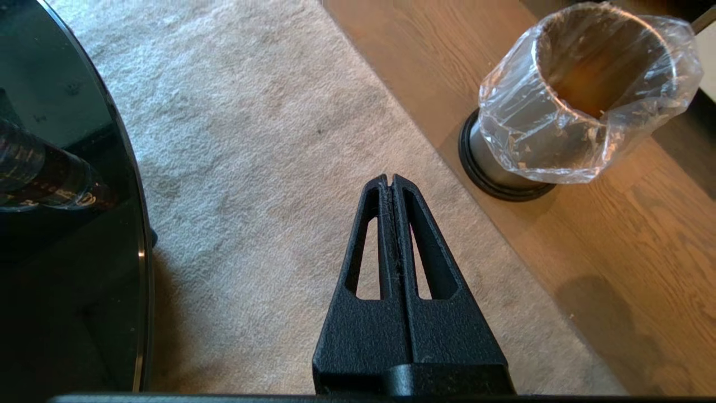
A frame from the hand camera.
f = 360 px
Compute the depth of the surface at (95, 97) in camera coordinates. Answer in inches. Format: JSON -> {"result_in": 11.7}
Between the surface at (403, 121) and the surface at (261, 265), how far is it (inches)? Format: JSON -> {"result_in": 16.7}
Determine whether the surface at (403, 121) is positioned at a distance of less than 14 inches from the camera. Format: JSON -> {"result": false}
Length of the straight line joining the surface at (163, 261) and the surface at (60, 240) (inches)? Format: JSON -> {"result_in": 18.7}
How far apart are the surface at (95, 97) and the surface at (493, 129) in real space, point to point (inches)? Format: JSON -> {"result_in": 18.8}
